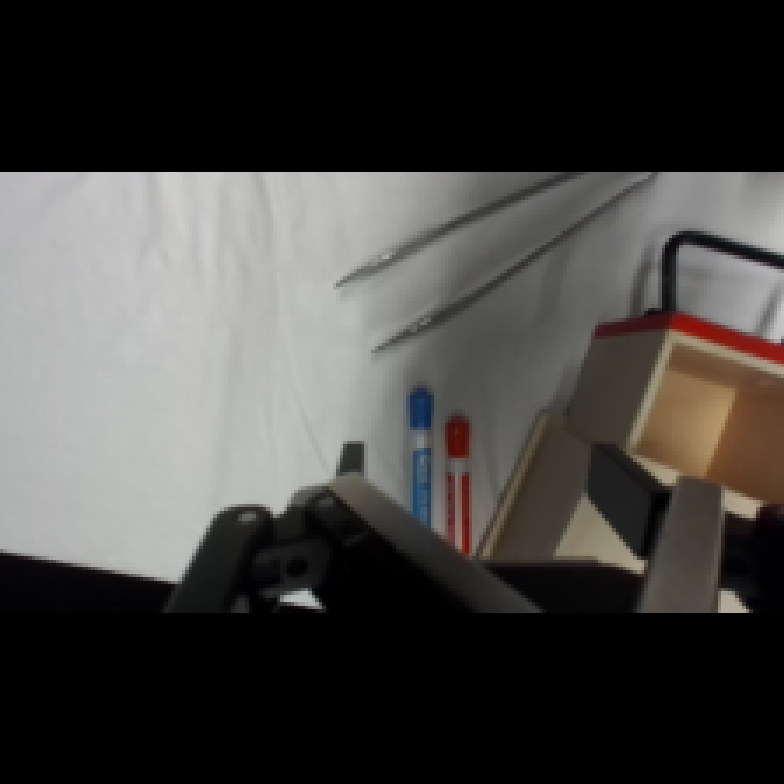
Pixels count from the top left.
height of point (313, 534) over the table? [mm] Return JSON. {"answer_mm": 220}
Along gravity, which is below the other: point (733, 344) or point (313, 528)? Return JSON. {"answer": "point (733, 344)"}
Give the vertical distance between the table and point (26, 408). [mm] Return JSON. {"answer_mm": 0}
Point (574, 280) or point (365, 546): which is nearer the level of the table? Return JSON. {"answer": "point (574, 280)"}
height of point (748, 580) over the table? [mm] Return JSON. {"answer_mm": 219}
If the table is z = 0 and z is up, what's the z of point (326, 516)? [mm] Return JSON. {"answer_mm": 221}
